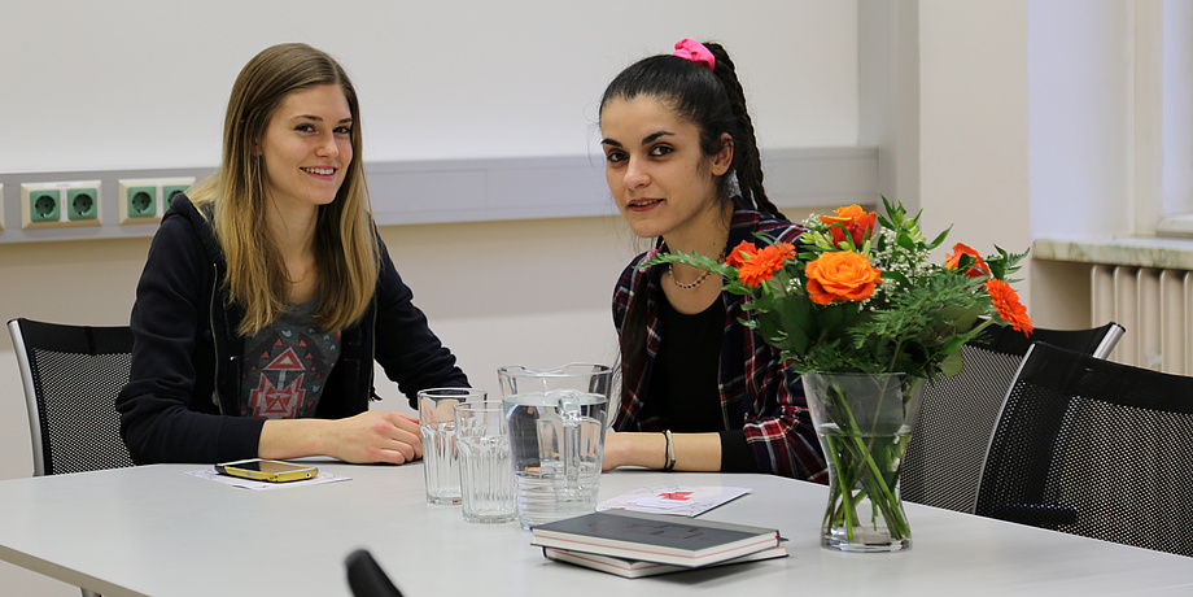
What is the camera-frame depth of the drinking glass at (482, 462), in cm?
283.5
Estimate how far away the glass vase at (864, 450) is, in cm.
269.0
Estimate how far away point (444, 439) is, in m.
2.91
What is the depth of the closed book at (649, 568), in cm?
263.0
